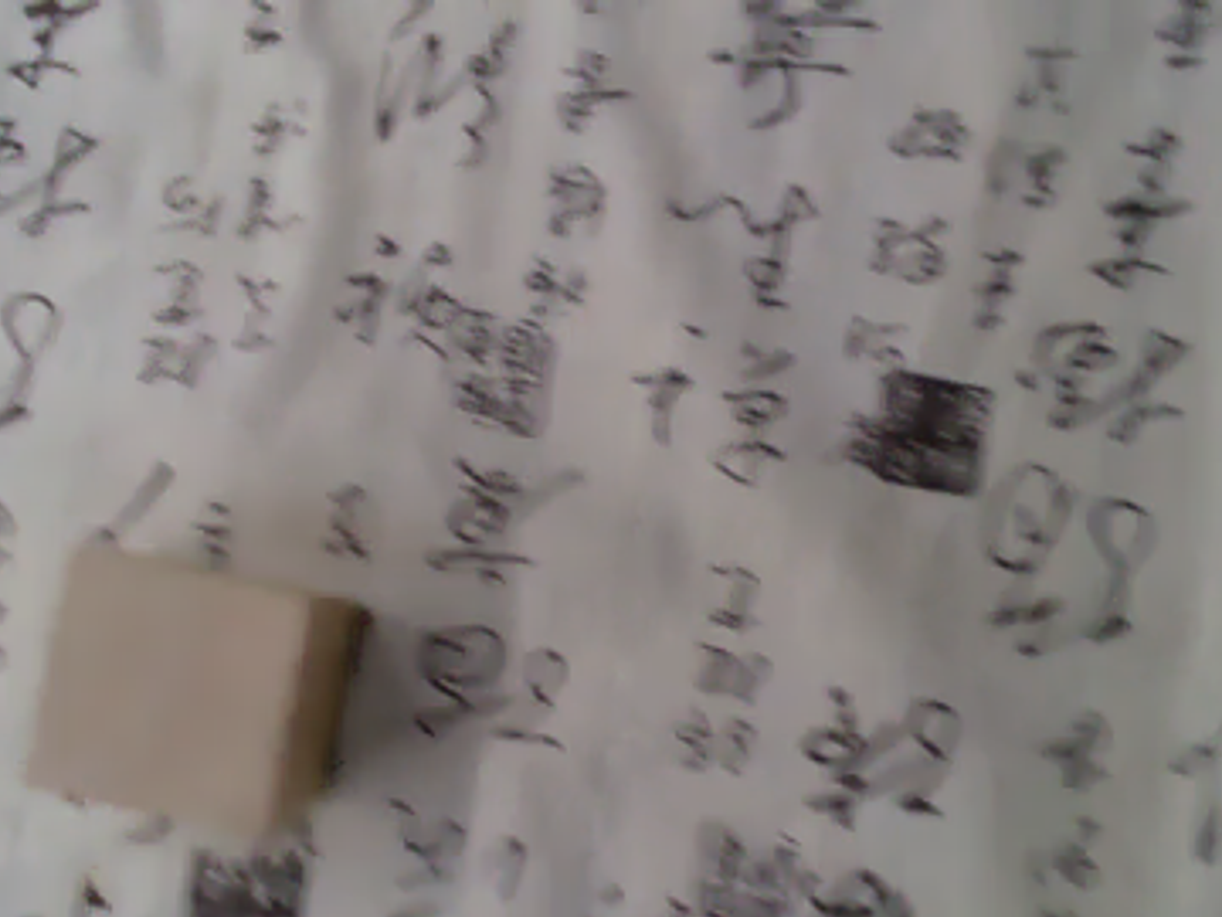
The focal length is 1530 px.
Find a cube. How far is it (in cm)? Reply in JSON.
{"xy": [191, 708], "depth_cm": 36.5}
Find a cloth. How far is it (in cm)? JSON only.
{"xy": [969, 419], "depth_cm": 41.9}
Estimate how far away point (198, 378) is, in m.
0.422
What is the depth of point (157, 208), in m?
0.423
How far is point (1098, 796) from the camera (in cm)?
41.7
